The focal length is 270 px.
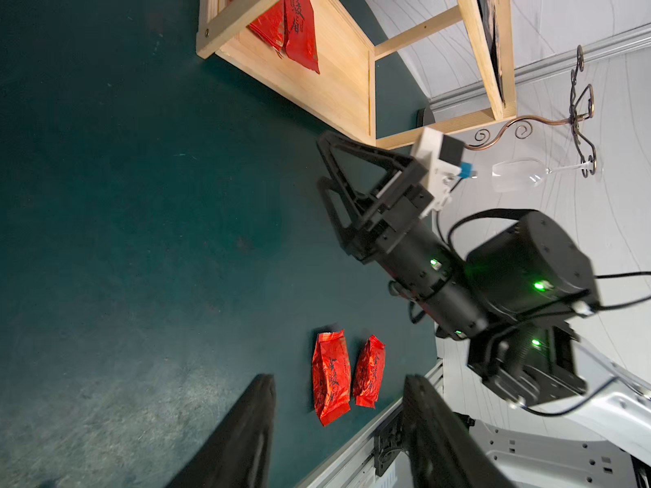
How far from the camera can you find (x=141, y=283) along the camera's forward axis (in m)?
0.21

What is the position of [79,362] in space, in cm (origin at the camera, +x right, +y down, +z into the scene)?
(-15.6, 7.1, 18.5)

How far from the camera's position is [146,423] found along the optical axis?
0.21 meters

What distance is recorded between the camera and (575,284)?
0.17m

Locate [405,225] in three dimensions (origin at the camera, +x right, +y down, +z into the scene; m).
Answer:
(0.058, -0.013, 0.195)

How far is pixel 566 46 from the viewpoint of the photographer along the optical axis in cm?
58.7

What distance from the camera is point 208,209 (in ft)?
0.83

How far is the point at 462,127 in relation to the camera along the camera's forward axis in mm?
373

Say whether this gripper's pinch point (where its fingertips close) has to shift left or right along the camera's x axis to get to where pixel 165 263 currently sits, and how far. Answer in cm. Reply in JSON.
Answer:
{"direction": "left", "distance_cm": 13.1}

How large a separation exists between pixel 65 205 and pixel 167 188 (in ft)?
0.20

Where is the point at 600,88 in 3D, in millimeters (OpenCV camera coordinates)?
(638, -337, 585)

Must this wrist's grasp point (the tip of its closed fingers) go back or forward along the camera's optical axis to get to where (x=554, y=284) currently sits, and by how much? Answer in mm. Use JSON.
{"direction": "forward", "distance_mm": 71}

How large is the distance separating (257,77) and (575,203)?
29.06 inches

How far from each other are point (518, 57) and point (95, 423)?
3.039 feet

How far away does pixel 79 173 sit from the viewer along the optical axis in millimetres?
186

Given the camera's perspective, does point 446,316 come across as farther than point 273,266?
No

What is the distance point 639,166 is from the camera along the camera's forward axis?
1.777ft

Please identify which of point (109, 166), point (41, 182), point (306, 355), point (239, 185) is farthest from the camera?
point (306, 355)

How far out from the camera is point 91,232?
0.19m

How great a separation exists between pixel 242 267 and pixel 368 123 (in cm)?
30.9

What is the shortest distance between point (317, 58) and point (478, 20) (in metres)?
0.18

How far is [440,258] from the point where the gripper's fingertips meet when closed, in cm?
15.8

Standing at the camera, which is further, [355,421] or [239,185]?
[355,421]

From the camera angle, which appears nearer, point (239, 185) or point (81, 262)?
point (81, 262)

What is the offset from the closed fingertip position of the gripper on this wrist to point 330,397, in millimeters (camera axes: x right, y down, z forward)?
(2, 129, 246)

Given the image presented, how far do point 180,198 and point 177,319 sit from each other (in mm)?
93

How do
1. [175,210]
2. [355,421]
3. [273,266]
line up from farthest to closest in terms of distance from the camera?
[355,421] > [273,266] > [175,210]
